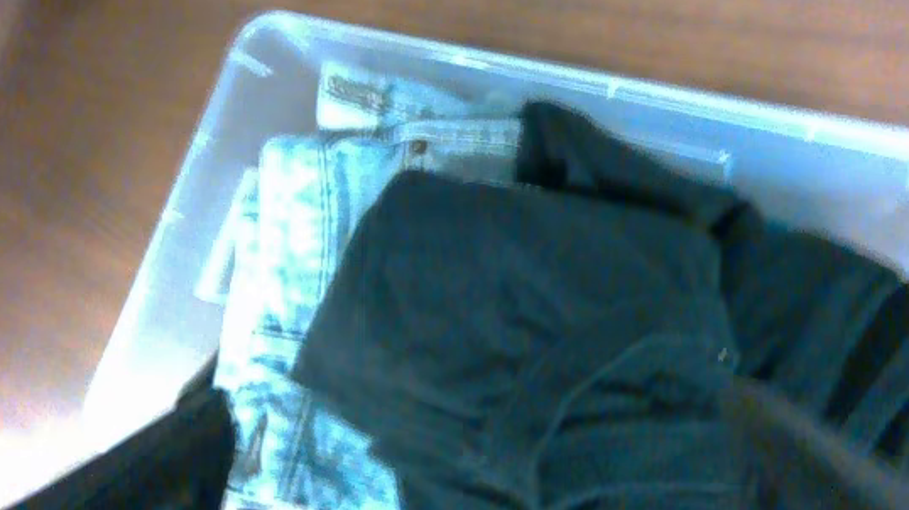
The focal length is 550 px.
(1) Is the jeans @ (303, 237) close enough for the gripper's fingertips, given they can travel 40 centimetres at most? Write 1 for yes and 0 for no.
Solution: 1
(2) which way from the black garment @ (546, 306) are the jaws in the image, right or left?
Solution: left
